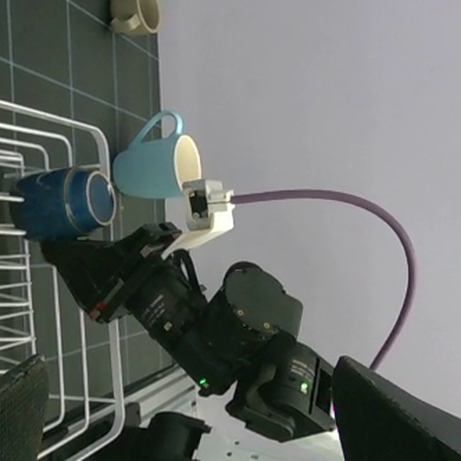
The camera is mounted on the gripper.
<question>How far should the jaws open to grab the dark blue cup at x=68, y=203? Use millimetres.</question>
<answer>Around 64 mm</answer>
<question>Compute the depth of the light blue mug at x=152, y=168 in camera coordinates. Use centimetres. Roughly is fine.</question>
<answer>Around 73 cm</answer>
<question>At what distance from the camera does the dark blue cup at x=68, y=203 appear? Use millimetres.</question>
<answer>Around 478 mm</answer>
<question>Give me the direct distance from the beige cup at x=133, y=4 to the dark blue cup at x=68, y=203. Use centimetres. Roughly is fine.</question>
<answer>Around 40 cm</answer>
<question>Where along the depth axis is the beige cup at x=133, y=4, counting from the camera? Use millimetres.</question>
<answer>Around 725 mm</answer>
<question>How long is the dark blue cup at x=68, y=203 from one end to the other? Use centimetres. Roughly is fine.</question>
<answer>Around 10 cm</answer>
